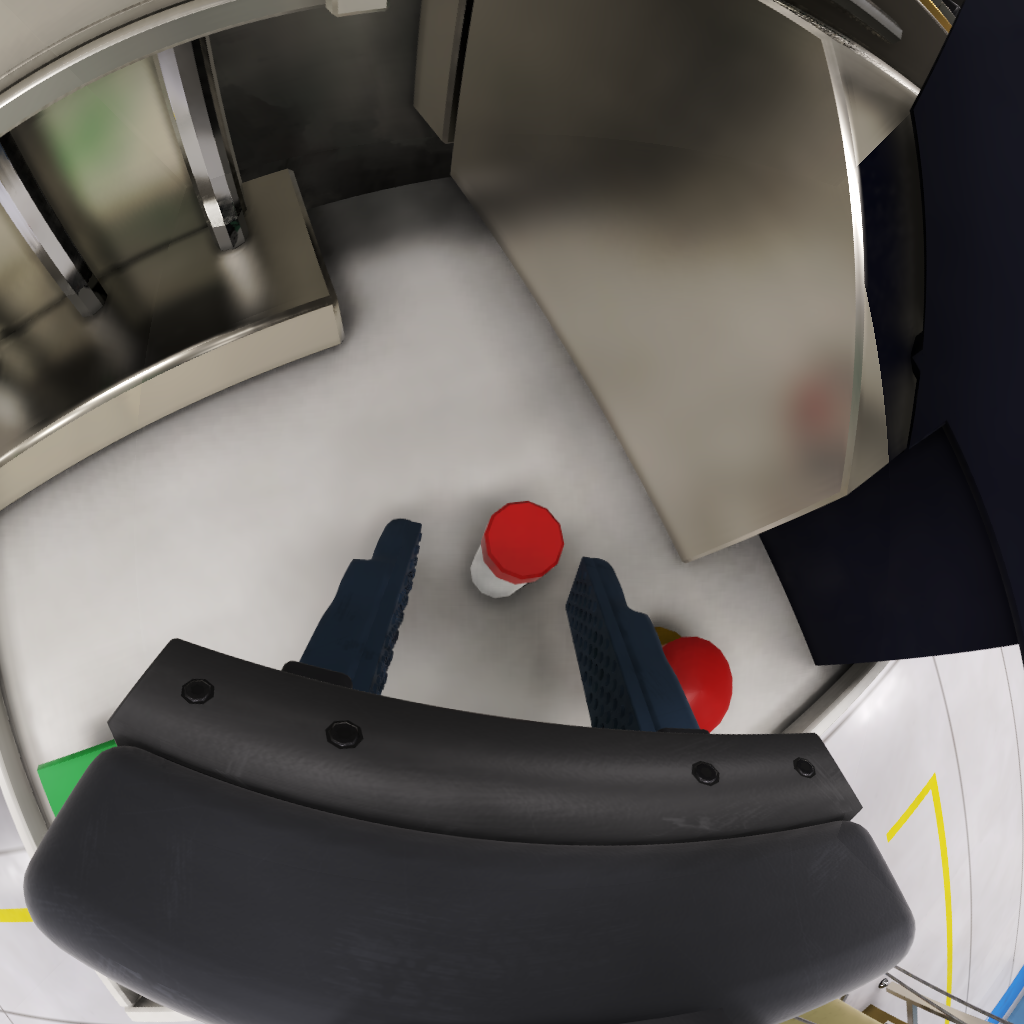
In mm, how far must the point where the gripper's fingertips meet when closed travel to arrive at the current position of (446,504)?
56

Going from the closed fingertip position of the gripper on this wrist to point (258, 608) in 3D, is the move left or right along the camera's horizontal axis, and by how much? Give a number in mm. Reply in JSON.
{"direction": "left", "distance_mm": 97}

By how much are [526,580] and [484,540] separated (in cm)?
1.7

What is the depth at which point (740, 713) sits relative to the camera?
0.637 ft

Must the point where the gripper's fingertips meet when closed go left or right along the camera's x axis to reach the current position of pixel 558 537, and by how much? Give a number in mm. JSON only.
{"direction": "right", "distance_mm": 19}

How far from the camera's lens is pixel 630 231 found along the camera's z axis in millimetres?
151

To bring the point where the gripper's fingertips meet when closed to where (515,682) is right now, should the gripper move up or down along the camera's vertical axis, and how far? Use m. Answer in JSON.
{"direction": "down", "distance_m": 0.050}

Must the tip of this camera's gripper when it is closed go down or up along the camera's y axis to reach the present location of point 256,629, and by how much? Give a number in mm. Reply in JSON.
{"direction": "down", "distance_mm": 30}

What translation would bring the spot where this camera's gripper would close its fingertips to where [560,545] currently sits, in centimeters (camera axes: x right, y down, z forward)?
(1.9, -0.7, -1.1)

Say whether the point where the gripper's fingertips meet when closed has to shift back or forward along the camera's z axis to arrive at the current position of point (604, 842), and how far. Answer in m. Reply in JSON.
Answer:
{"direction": "back", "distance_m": 0.104}

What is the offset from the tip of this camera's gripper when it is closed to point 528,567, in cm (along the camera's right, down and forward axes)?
(1.0, -0.1, -1.4)

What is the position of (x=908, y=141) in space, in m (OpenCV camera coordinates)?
(0.115, -0.108, 0.075)

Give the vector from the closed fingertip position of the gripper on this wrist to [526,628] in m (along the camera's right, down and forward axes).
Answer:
(0.011, 0.030, 0.038)

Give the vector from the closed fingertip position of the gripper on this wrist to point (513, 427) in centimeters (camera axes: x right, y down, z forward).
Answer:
(0.5, -5.5, 6.3)

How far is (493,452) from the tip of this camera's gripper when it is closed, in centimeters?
7.2

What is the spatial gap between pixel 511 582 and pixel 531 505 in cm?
2.4

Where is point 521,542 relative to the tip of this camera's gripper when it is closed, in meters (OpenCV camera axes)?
(0.008, -0.009, -0.012)

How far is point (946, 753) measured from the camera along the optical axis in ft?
3.579

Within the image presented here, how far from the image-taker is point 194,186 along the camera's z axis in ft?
0.462

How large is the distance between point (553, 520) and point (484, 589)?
0.051 metres
